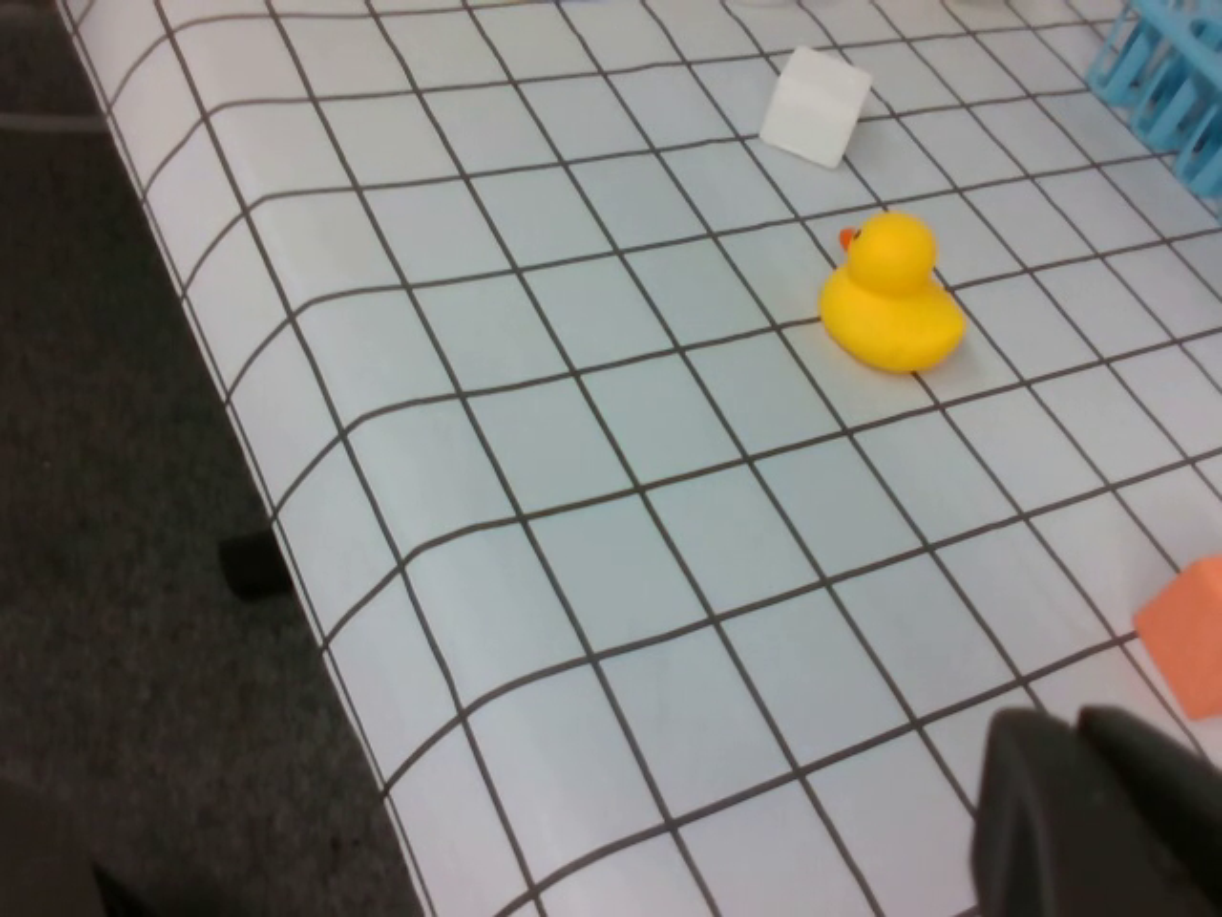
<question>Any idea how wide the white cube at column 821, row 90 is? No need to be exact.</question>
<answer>My estimate is 3cm.</answer>
